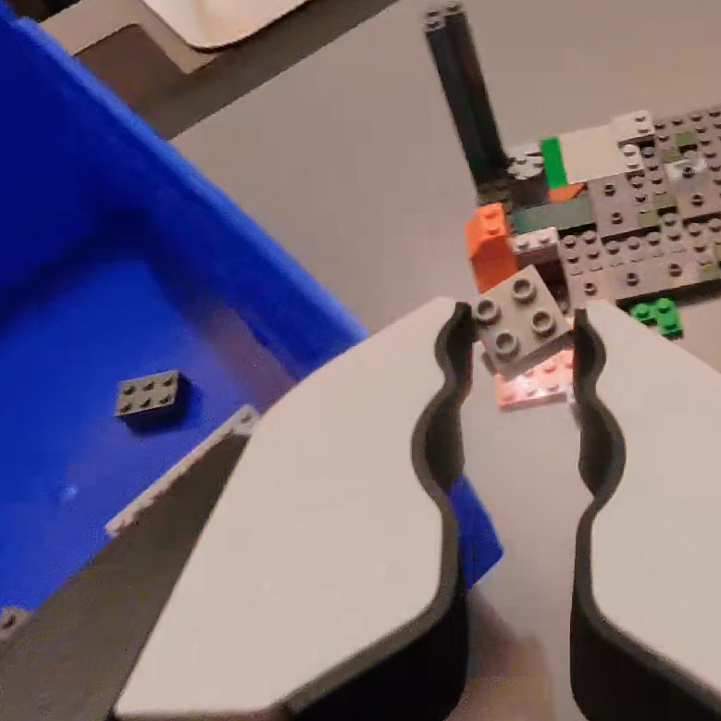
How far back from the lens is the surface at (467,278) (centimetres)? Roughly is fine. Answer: 30 centimetres
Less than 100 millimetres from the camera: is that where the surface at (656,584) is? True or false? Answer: true
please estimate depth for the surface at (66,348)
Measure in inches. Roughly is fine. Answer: 14 inches
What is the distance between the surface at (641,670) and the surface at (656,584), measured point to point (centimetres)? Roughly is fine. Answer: 1 centimetre
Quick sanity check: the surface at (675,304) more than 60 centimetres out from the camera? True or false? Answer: false
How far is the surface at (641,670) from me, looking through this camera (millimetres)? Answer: 63 millimetres
